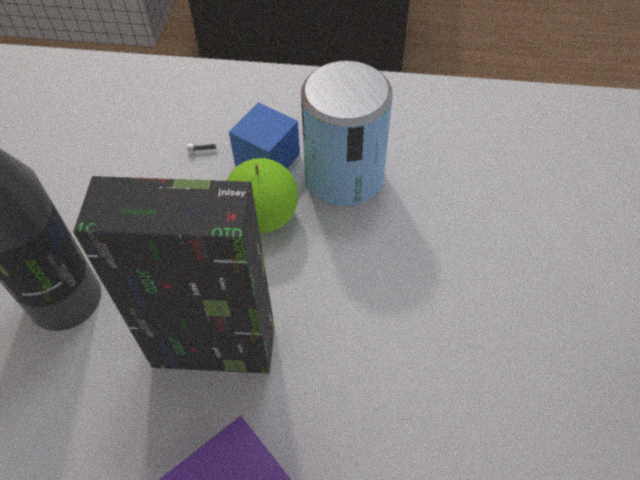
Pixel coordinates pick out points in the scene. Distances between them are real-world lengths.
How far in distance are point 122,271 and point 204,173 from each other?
0.245 metres

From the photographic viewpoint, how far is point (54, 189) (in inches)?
23.44

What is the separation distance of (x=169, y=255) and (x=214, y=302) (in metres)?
0.055

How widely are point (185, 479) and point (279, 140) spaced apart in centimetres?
29.5

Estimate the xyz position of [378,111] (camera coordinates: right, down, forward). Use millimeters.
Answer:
(46, -100, 495)

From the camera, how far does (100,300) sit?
52.7 cm

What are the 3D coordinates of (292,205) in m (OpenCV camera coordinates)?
(-0.023, -0.029, 0.536)

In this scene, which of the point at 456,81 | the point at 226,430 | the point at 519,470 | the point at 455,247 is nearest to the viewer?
the point at 226,430

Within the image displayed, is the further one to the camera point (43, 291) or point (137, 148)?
point (137, 148)

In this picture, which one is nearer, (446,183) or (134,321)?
(134,321)

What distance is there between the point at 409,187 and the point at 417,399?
0.204m

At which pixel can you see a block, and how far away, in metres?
(265,137), 0.567 metres

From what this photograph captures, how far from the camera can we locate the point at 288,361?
0.494 meters

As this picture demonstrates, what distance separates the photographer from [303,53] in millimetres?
1526

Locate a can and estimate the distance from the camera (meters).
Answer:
(345, 131), 0.495 meters

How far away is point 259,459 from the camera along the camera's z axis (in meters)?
0.406

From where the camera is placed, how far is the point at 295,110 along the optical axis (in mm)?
650

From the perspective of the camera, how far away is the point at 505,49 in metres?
1.697

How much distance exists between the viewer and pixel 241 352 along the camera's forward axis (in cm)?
45.8
